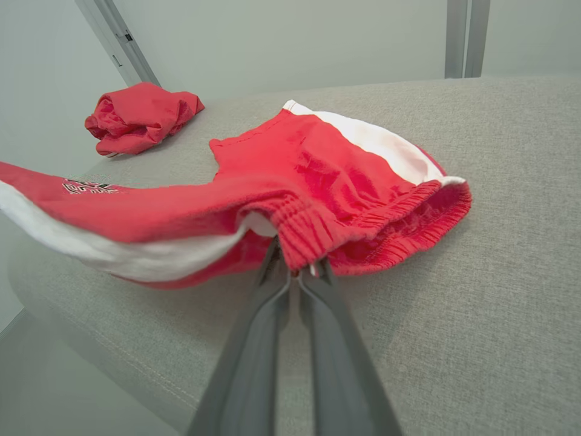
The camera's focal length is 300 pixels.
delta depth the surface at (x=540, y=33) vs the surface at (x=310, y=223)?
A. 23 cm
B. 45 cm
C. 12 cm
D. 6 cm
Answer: B.
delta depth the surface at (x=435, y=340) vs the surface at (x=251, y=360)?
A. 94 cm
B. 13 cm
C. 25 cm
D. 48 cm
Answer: B.
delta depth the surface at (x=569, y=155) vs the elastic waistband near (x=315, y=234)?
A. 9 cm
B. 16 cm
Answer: B.
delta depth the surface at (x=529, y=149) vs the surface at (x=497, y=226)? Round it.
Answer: 4 cm
